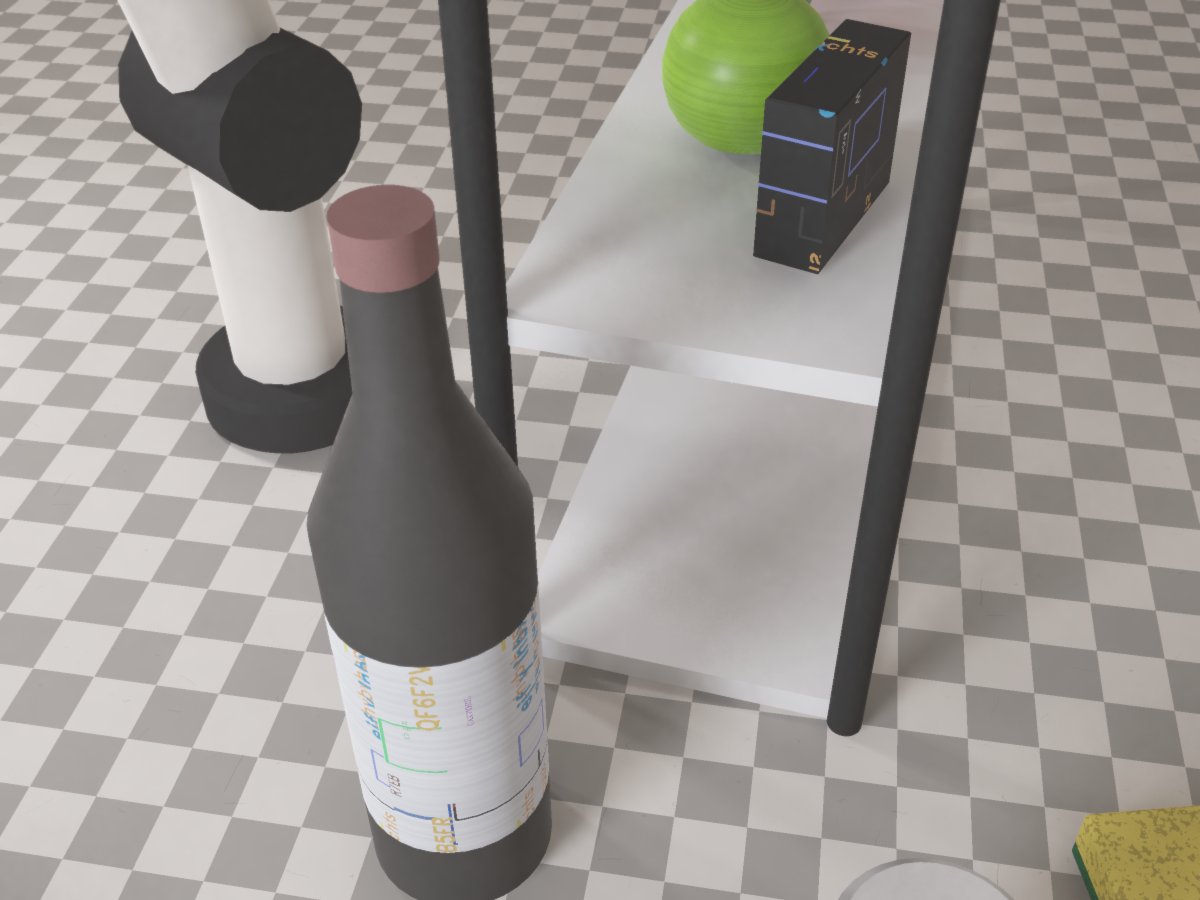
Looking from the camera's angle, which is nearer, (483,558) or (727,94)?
(483,558)

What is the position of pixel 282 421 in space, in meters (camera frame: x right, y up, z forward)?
(-0.175, 0.016, 0.735)

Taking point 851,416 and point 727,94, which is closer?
point 727,94

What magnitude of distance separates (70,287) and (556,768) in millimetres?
508

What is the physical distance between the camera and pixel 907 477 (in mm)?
504

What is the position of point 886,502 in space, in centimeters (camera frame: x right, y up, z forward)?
(10.9, -2.0, 50.9)

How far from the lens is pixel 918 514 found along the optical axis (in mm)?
713

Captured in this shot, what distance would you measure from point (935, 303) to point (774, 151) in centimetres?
9.9

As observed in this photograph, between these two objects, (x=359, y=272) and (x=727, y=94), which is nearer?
(x=359, y=272)

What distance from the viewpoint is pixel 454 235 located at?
3.048 ft

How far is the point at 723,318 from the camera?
51.1cm

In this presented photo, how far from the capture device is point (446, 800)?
493 mm

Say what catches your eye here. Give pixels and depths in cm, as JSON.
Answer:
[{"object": "box", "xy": [829, 144], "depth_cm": 49.6}]

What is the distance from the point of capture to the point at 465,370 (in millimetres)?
812

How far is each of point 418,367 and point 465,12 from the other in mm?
122

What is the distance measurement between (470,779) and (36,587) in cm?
31.0

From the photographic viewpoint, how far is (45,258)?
91.2cm

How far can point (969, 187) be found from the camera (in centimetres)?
97.2
